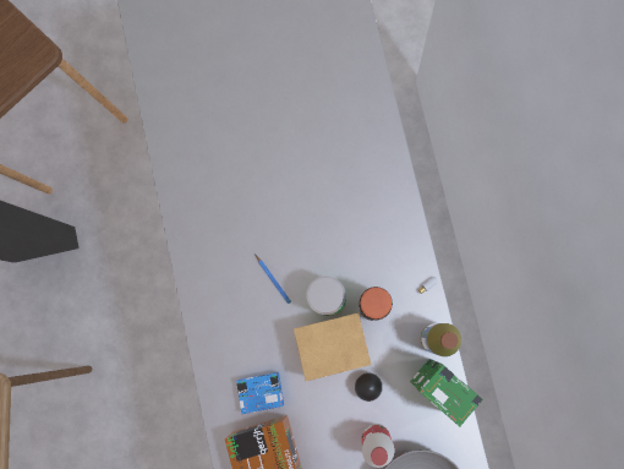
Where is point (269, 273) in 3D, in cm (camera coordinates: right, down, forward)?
(-8.5, 8.5, 107.3)

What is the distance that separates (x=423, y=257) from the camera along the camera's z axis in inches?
41.67

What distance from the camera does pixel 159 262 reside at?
1.96 metres

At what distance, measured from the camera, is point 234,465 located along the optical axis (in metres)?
0.95

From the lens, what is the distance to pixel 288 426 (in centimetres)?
99.3

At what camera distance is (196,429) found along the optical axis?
6.011 feet

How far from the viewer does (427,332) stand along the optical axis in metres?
0.94

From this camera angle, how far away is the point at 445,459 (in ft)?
3.06

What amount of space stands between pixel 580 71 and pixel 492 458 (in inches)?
56.83

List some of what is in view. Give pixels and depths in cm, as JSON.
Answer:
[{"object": "can", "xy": [327, 295], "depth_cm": 95.2}, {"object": "jar", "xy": [375, 304], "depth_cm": 90.9}, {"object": "box", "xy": [445, 391], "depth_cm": 84.6}]

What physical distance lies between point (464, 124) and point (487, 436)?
111.4 cm

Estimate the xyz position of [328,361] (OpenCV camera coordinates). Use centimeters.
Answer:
(3.2, 24.3, 94.6)

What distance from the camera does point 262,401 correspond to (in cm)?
100.6
